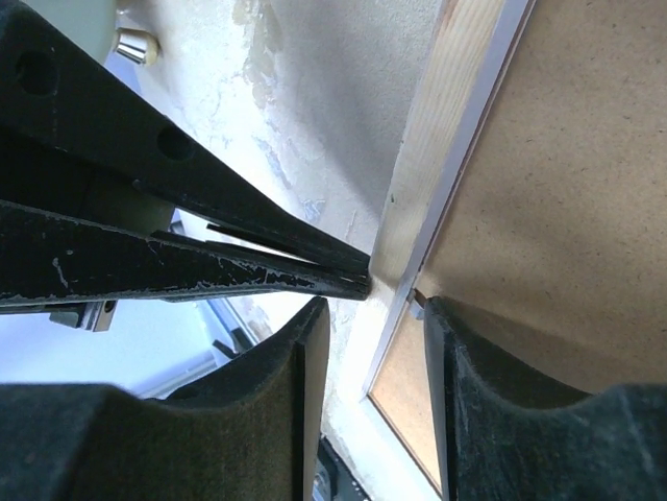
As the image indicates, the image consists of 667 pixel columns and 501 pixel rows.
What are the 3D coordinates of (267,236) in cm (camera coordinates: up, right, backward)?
(0.4, -1.9, -13.6)

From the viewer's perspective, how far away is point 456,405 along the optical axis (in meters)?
0.104

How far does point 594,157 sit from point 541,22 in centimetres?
2.8

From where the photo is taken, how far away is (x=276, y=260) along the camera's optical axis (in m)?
0.140

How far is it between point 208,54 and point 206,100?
40mm

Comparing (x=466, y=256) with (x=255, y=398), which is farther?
(x=466, y=256)

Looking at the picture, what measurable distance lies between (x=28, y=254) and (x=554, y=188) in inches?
4.30

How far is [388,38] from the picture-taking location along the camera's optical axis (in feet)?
0.439

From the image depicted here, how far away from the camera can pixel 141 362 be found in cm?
72.3

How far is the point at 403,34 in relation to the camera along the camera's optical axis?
128 millimetres

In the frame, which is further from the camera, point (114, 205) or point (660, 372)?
point (114, 205)

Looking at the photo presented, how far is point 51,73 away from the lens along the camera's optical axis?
9.3 centimetres

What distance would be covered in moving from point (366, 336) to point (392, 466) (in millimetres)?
125

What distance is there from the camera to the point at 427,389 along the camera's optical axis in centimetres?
17.9

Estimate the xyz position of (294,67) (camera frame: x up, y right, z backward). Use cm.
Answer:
(7.5, -1.5, -18.8)

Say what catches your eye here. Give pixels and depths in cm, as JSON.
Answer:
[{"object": "backing board", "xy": [640, 188], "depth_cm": 7.7}, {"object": "corner rail", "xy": [447, 115], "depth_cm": 10.4}]

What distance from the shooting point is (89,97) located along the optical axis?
100 mm

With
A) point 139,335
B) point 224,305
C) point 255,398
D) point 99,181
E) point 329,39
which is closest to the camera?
point 255,398
